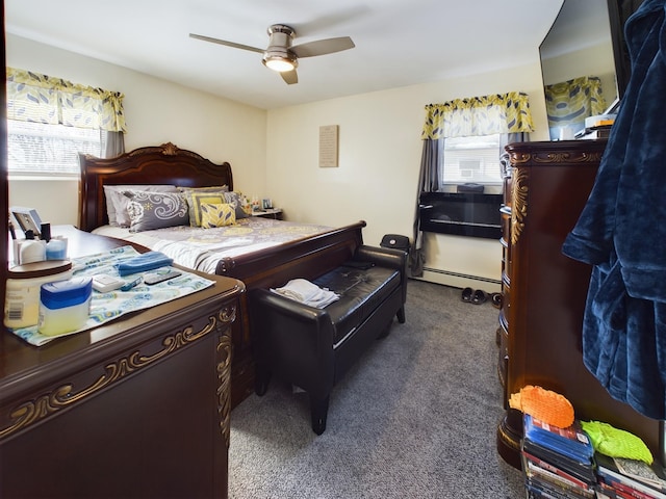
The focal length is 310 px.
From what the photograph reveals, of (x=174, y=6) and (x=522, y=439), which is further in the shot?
(x=174, y=6)

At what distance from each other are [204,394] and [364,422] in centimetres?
119

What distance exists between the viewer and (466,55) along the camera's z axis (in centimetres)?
307

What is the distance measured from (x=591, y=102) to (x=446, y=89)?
2315 millimetres

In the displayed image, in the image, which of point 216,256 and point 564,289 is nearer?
point 564,289

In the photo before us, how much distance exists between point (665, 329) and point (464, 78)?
3.58 metres

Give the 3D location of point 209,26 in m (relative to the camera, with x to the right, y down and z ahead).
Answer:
(-1.02, -1.85, 2.57)

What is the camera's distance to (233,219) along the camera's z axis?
3432 mm

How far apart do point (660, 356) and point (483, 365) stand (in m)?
1.51

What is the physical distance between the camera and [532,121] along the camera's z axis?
324 centimetres

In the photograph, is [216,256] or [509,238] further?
[216,256]

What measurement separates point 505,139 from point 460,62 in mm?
942

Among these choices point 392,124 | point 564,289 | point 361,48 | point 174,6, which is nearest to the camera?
point 564,289

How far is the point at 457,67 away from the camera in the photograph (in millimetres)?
3354

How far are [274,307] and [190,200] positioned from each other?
2214 mm

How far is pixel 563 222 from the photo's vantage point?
1.25 m

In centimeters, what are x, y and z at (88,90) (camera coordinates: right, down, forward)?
(-242, -157, 307)

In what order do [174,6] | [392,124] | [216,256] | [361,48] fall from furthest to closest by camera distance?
[392,124]
[361,48]
[174,6]
[216,256]

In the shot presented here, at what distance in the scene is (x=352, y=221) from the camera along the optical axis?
15.2ft

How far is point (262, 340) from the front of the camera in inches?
71.1

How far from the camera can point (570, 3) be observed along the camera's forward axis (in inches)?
71.6

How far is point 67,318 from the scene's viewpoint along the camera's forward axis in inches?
22.6

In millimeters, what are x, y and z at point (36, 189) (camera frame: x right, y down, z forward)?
(-2769, -560, 2898)
